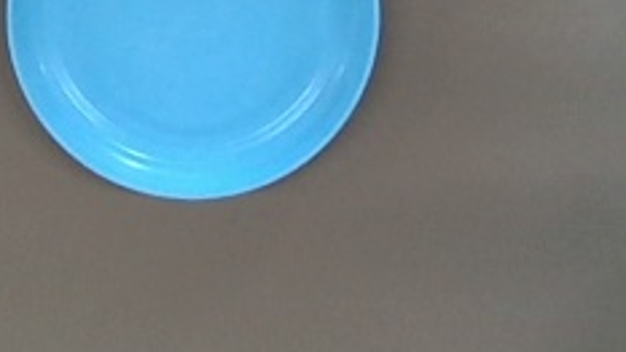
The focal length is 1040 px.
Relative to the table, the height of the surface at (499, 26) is 0.00m.
